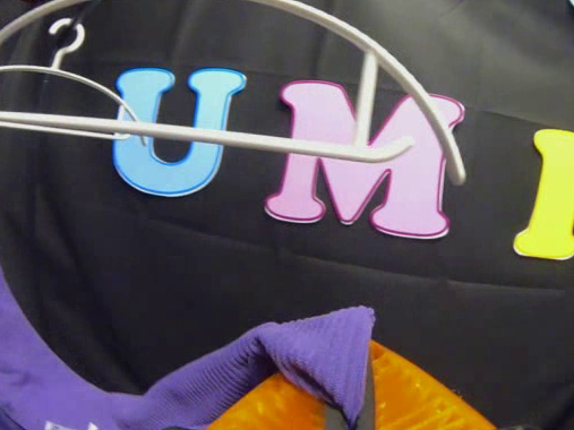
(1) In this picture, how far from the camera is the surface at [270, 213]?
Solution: Approx. 26.7 inches
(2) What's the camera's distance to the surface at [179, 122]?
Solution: Approx. 27.6 inches
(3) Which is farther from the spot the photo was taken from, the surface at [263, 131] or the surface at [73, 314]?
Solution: The surface at [73, 314]
